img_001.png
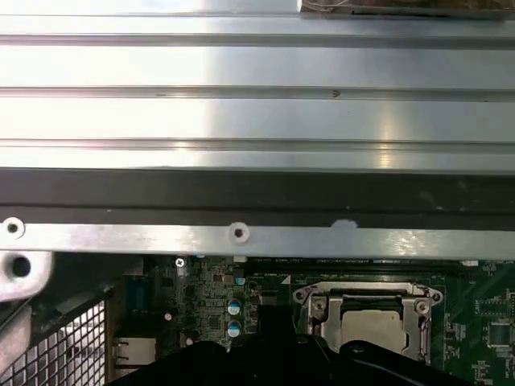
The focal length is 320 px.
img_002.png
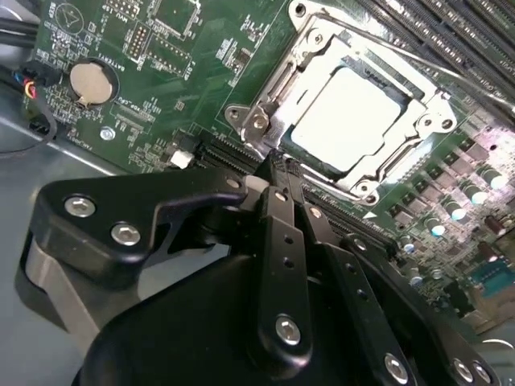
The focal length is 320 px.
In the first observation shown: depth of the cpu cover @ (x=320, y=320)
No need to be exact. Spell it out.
twenty-one centimetres
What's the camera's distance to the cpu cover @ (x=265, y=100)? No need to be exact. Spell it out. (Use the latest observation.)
fifteen centimetres
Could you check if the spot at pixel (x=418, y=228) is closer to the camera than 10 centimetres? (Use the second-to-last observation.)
yep
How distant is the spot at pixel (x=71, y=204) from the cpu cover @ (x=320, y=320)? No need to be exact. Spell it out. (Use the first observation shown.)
nineteen centimetres
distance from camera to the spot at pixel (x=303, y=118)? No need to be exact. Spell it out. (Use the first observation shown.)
twenty-four centimetres
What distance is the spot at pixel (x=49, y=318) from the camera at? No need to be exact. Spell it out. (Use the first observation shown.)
ten centimetres
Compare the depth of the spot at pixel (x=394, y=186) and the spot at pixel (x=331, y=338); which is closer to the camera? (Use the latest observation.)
the spot at pixel (x=331, y=338)
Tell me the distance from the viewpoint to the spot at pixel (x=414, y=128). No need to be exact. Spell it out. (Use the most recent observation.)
sixteen centimetres
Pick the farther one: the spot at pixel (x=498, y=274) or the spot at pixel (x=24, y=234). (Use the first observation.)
the spot at pixel (x=498, y=274)
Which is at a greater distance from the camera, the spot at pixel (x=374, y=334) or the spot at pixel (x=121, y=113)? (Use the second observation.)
the spot at pixel (x=121, y=113)
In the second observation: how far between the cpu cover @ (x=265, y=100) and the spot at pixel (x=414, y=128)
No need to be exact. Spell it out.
eight centimetres
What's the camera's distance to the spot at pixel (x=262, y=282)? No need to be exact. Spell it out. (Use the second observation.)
seven centimetres
